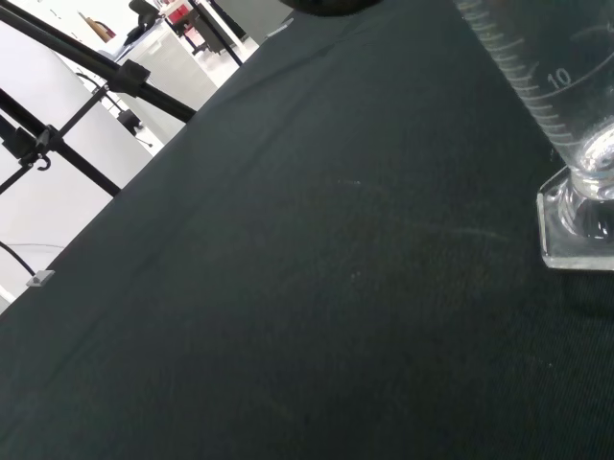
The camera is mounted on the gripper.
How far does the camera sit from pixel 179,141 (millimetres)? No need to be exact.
Approximately 625 millimetres.
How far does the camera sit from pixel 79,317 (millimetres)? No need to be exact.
Approximately 393 millimetres.
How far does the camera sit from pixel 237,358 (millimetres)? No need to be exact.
Approximately 232 millimetres.
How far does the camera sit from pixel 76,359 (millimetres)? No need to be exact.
Approximately 339 millimetres.
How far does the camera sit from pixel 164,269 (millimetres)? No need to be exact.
Approximately 359 millimetres.
